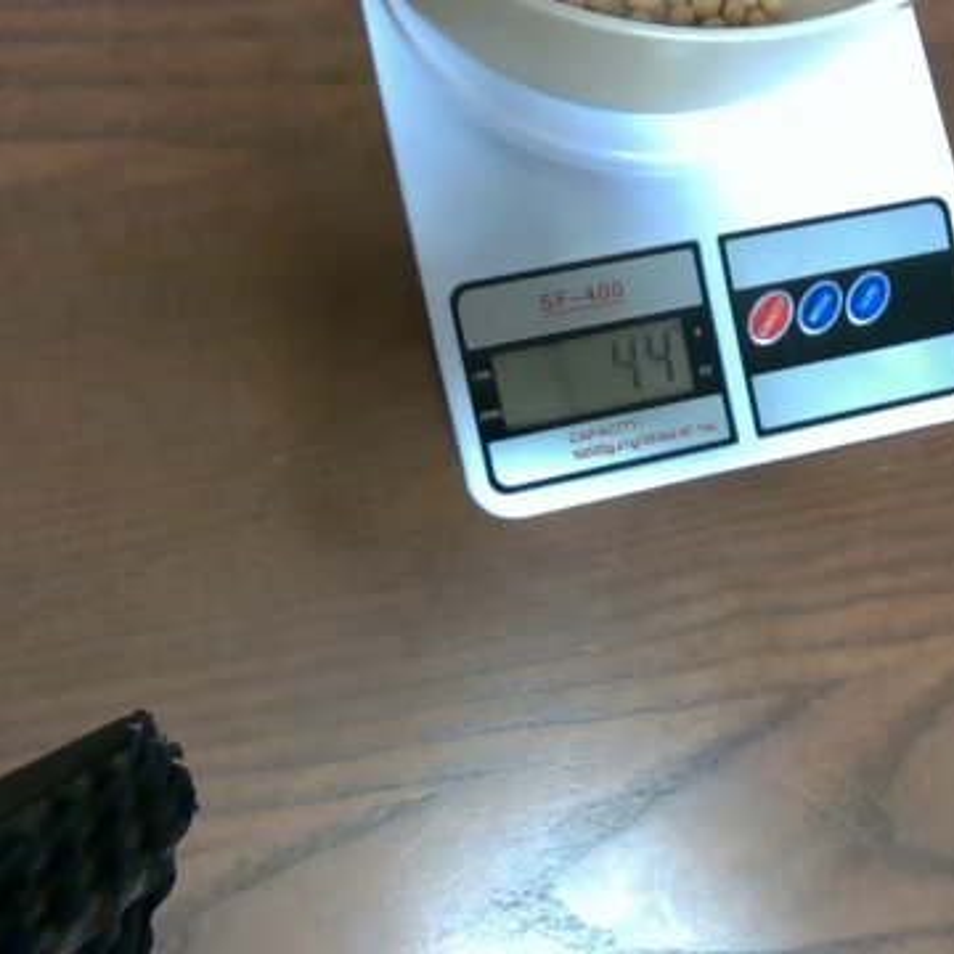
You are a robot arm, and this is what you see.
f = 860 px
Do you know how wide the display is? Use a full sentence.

The physical width of the display comes out to 1.9 cm.

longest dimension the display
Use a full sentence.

The span of the display along its longest direction is 5.1 cm.

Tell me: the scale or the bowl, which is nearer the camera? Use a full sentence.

Comparing the scale and the bowl, the smaller distance from the camera belongs to the bowl.

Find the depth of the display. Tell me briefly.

From the lens, the display is about 22.5 cm away.

